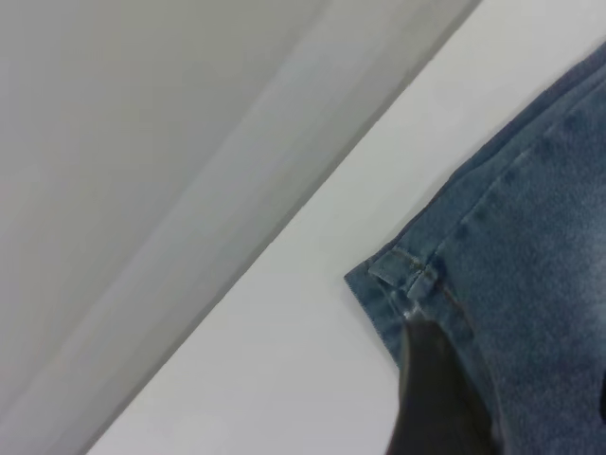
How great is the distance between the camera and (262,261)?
364 millimetres

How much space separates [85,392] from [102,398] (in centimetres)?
1.2

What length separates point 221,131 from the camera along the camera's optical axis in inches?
14.00

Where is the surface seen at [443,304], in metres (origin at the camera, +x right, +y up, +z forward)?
(0.067, -0.036, 0.292)

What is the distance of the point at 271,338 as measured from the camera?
346 mm

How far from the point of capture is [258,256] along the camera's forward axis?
388mm

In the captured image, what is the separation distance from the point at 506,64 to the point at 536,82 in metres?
0.022

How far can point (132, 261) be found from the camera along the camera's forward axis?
378 millimetres

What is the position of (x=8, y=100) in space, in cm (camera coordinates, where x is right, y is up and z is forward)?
(-13.8, 6.2, 26.9)

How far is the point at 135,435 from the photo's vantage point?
1.207ft

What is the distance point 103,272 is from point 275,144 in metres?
0.137

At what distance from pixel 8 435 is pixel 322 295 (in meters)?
0.236

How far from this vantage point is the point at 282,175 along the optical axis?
1.289 ft

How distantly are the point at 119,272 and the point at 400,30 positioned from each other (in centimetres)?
24.0

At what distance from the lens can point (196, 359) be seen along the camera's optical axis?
0.365 metres

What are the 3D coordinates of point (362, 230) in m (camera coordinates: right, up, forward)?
(0.031, 0.002, 0.339)

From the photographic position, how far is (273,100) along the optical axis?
14.26 inches

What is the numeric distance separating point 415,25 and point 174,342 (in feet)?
0.868
